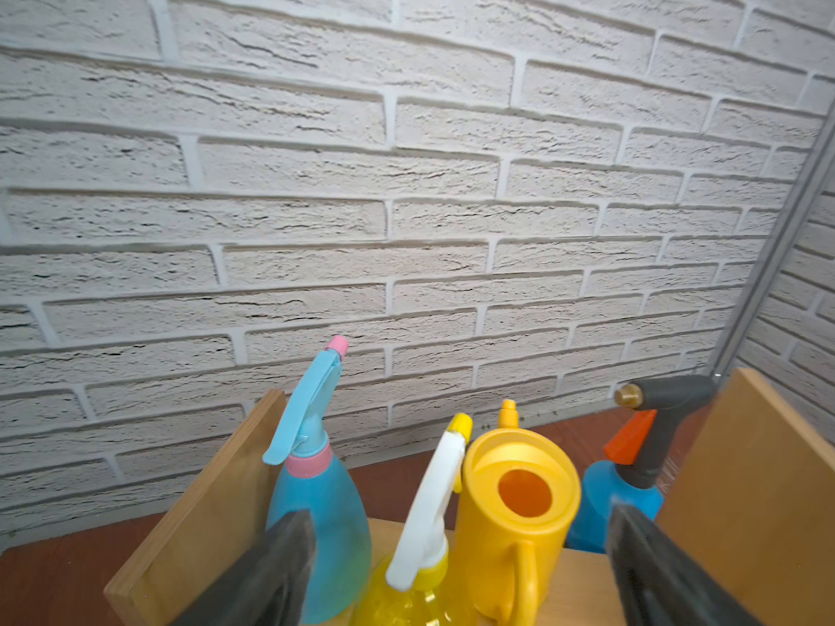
If the blue pump sprayer at (315, 486) started tipping sideways toward the yellow watering can at (519, 499), which side of the blue pump sprayer at (315, 486), left or right as the camera sees it, would need a brace?
(1) left (2) right
2

Would shifting the yellow watering can at (519, 499) to the right, in the camera's view, reduce its clearance from the blue pump sprayer at (315, 486)?
(1) yes (2) no
2

